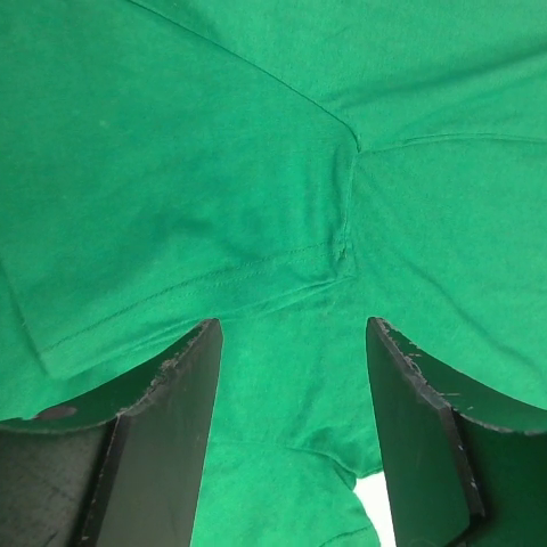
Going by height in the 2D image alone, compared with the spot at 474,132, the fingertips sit lower.
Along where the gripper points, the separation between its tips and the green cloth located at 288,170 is 4.3 inches.
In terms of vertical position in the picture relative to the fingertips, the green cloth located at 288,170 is further up.
